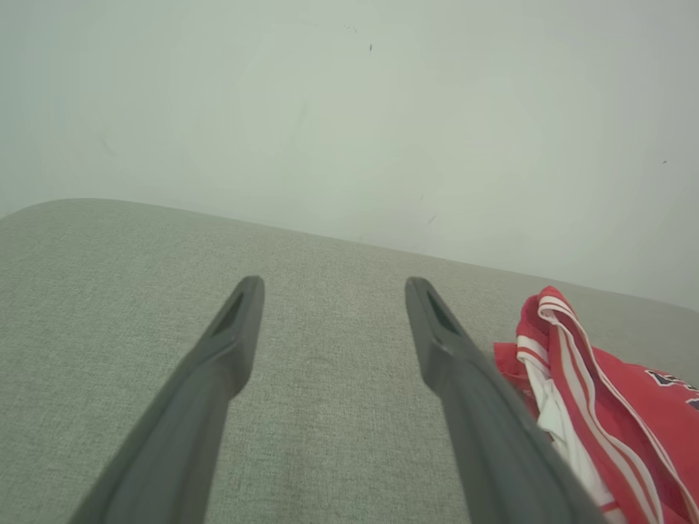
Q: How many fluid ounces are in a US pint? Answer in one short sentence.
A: There are 16 US fluid ounces in a US pint.
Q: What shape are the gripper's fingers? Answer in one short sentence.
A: They are long and narrow, tapering toward rounded tips.
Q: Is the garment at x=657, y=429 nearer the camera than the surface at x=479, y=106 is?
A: yes
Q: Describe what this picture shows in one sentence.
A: A gripper's two fingers point over a plain grey-green surface, with a crumpled red and white piece of fabric on the right and a pale wall behind.
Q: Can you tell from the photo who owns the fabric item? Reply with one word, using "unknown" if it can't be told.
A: Unknown
